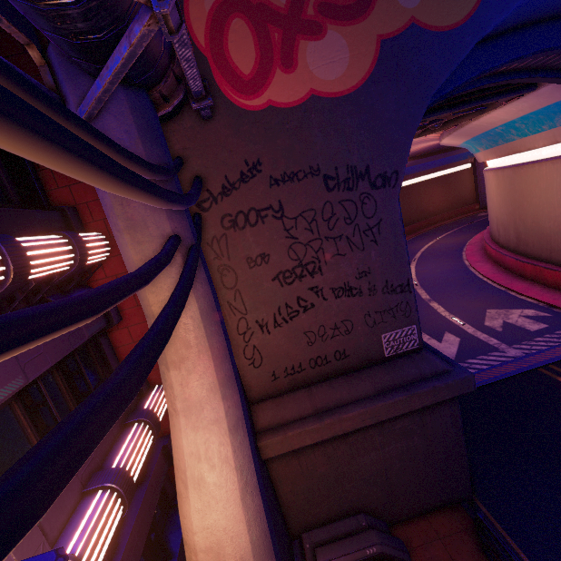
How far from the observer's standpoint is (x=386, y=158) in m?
6.29

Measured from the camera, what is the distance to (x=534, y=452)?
28.9ft

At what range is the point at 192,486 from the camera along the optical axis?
160 inches

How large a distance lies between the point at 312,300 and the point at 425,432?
4.47m

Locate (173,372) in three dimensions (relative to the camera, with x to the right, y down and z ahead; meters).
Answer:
(-1.69, 1.46, 4.59)

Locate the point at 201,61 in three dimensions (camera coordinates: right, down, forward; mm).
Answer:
(-1489, -4148, 5527)

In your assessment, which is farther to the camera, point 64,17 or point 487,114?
point 487,114

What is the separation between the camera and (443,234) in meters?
41.3

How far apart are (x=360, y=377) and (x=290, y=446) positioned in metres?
2.30

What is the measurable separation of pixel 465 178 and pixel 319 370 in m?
57.8

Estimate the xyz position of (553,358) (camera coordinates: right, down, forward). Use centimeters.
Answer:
(1156, 330, 1230)

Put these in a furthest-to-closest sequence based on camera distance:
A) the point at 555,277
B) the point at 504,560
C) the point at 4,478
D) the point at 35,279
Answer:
the point at 555,277
the point at 504,560
the point at 35,279
the point at 4,478

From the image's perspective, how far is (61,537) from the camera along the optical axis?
458 centimetres

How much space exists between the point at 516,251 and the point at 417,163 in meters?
28.5

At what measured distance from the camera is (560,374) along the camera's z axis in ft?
37.5

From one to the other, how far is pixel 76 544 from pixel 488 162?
33398mm

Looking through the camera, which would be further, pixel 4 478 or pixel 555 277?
pixel 555 277

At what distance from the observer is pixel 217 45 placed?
5.51 metres

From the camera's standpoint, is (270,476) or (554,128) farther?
(554,128)

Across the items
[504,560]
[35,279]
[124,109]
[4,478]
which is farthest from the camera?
[504,560]

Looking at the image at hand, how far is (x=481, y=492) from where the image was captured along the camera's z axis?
8.13 meters

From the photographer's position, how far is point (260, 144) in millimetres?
5932

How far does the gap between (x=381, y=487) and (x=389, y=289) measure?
5.17 metres
